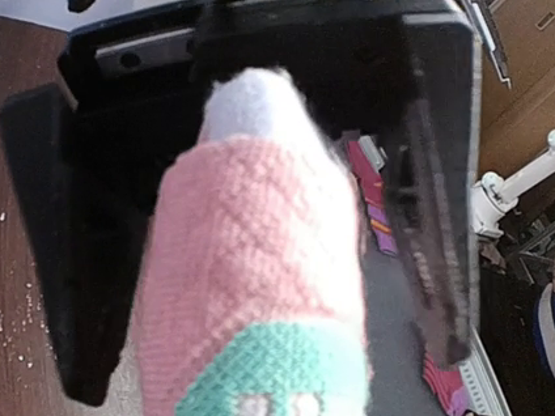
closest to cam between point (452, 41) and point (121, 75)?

point (452, 41)

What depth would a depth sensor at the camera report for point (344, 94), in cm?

10.9

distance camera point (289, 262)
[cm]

6.6

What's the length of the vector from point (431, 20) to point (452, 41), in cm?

0.7

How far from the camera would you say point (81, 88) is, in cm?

11.8

